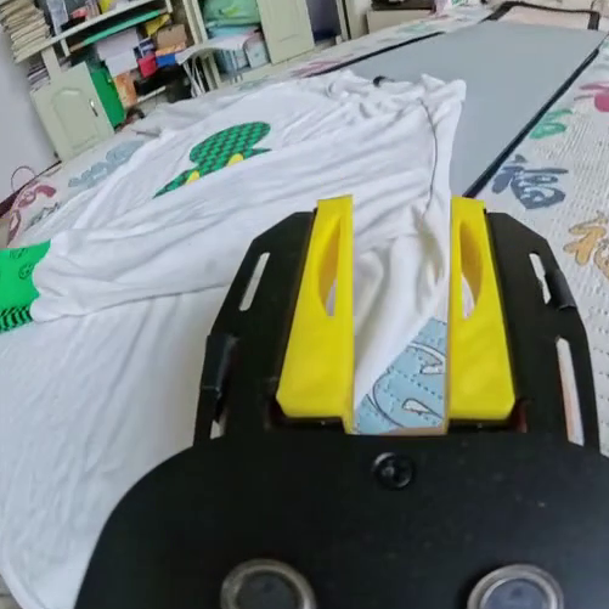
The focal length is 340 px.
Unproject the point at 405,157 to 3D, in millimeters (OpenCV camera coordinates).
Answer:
(133, -197, 417)

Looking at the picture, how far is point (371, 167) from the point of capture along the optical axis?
0.424 metres

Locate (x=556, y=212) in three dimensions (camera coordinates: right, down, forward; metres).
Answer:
(0.274, -0.090, 0.296)

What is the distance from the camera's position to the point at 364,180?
408mm

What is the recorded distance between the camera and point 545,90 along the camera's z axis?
463 millimetres

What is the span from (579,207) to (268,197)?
0.389m

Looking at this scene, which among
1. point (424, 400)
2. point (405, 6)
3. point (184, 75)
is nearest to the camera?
point (424, 400)

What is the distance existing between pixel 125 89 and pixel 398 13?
8.641 ft

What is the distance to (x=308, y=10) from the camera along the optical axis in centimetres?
284.3

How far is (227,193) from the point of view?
475mm

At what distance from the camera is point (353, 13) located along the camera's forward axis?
2.268 meters

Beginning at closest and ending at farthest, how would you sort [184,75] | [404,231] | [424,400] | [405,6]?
[424,400] < [404,231] < [405,6] < [184,75]

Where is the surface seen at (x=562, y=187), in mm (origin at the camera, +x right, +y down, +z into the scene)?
(307, -127, 312)

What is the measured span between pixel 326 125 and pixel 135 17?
10.451 feet

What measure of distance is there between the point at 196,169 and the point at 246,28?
324.1 cm

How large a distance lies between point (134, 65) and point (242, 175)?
337.0 cm

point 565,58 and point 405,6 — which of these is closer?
point 565,58

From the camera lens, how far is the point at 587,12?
35.16 inches

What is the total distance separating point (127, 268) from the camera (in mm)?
438

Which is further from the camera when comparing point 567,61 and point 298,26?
point 298,26

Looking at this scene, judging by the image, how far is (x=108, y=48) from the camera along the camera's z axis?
242.6cm

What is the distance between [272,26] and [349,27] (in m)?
0.844

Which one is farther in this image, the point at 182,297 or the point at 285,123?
the point at 285,123
